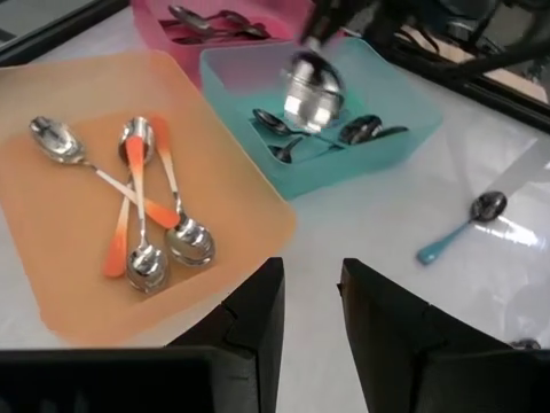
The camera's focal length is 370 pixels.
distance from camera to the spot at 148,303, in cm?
23.6 cm
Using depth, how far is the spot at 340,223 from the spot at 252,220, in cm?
10.0 cm
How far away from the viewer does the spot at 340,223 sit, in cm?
39.7 cm
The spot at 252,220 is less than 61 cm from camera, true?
yes
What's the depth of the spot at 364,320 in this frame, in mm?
84 mm
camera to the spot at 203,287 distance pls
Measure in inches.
10.9 in
